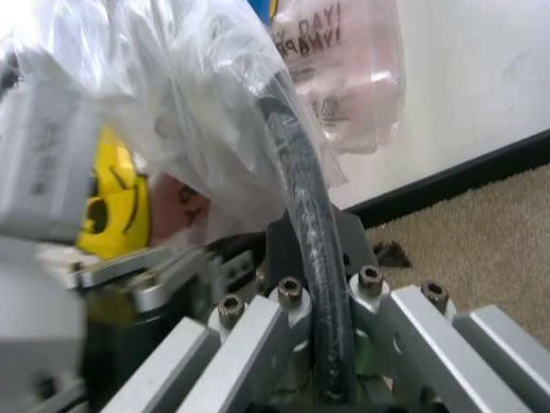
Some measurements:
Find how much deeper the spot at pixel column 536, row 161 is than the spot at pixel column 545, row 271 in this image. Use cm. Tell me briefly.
Depth difference is 7.7 centimetres.
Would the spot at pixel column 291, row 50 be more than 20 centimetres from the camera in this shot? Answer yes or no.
yes
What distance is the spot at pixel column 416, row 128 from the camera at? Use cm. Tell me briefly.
Depth: 45.0 centimetres.
